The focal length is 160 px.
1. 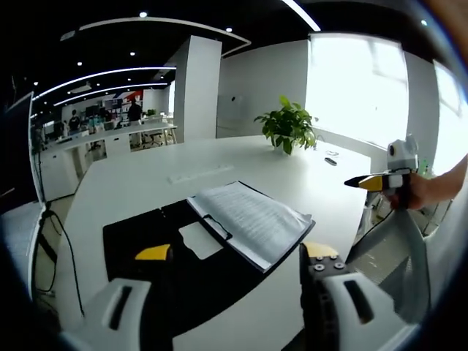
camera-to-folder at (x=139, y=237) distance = 0.3 m
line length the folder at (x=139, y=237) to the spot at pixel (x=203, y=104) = 2.9 m
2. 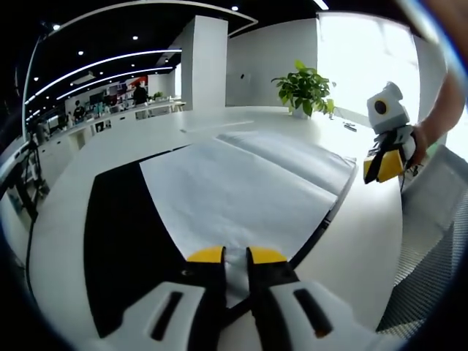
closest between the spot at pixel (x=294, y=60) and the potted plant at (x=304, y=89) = The potted plant at (x=304, y=89)
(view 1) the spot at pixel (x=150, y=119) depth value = 3.8 m
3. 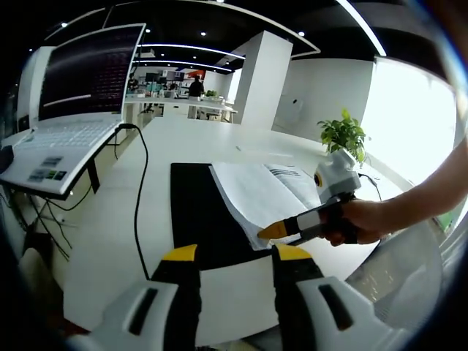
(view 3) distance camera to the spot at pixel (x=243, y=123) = 3.0 m
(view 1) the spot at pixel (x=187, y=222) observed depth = 0.4 m
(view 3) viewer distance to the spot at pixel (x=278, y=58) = 2.4 m
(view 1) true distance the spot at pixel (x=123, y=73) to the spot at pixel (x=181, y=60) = 3.6 m
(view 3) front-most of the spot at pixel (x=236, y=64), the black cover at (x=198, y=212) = The black cover at (x=198, y=212)
